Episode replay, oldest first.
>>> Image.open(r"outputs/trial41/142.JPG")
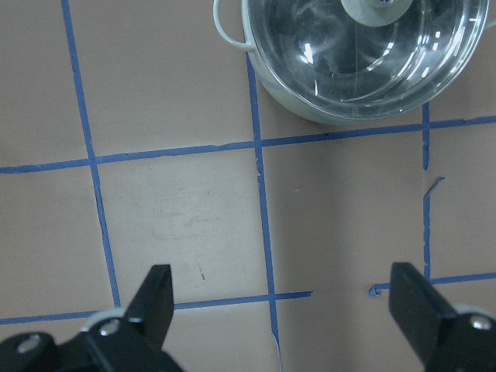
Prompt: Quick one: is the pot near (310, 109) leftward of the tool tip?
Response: No.

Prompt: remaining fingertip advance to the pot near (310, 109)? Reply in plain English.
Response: 9.9 in more.

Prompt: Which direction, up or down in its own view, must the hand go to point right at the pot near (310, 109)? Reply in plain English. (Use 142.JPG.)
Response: It has to go up to point at the pot near (310, 109).

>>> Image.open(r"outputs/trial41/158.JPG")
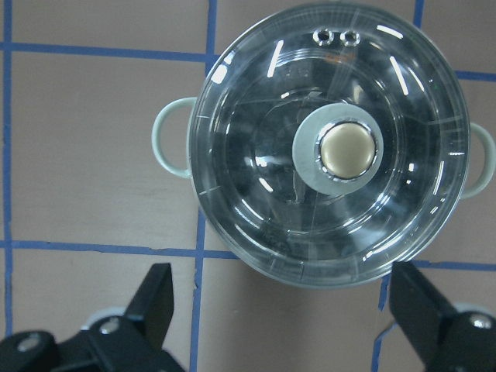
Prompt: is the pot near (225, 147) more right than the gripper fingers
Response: No.

